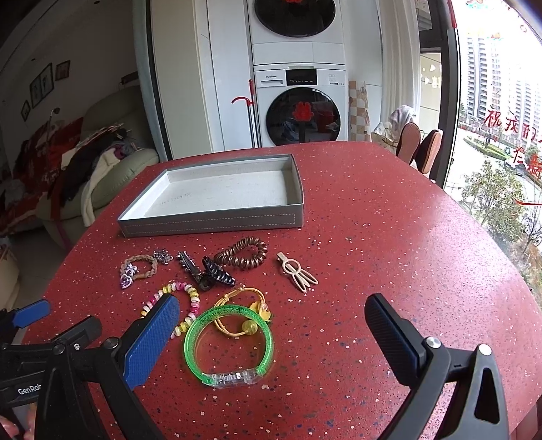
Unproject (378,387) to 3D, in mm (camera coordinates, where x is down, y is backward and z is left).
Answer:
(129, -118, -85)

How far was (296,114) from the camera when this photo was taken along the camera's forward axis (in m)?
1.317

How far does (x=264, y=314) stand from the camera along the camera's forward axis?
18.5cm

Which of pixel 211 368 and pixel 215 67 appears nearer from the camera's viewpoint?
pixel 211 368

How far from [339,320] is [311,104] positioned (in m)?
1.400

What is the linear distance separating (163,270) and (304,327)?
0.182 meters

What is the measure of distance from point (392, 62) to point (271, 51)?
0.753 m

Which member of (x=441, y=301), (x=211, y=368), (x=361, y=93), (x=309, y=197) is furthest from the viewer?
(x=361, y=93)

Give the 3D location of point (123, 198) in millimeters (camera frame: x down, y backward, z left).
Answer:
(-61, -465, 373)

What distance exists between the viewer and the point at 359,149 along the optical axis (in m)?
0.578

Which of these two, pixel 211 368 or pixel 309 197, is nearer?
pixel 211 368

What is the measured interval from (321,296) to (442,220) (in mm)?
257

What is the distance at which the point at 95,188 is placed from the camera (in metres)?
0.894

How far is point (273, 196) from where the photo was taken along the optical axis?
0.369 metres

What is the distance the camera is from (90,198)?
34.75 inches

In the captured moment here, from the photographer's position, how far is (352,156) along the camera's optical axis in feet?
1.741

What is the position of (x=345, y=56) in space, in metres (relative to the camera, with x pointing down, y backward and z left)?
(-1.065, -1.068, -0.477)

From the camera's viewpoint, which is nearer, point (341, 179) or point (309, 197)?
point (309, 197)

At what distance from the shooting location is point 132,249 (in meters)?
0.289

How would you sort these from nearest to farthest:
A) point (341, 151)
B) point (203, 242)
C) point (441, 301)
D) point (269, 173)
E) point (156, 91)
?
1. point (441, 301)
2. point (203, 242)
3. point (269, 173)
4. point (341, 151)
5. point (156, 91)

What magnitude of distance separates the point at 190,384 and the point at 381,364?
0.522 ft

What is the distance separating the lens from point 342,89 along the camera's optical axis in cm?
120.6

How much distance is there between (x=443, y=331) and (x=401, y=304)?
0.056 metres
